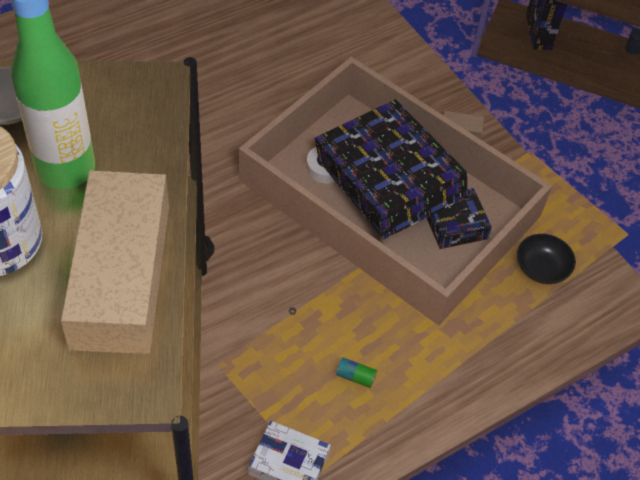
<question>The box at [391, 168] or the bottle at [50, 99]: which one is farther away from the camera?</question>
<answer>That would be the box.</answer>
<question>Taking 2 ft as the threshold, is the bowl at [546, 258] beyond it from the camera? True or false?</question>
<answer>True.</answer>
<question>Depth to the point at [481, 325], please. Measure in feet.</question>
<answer>Estimated at 4.9 ft.</answer>
<question>How far apart, point to point, are the box at [391, 168] and the bowl at [546, 258]? Measure in feet.</question>
<answer>Approximately 0.9 ft.</answer>
<question>Between the bottle at [50, 99] and the point at [496, 151], how far is it? Measure in feet.</question>
<answer>~2.6 ft</answer>
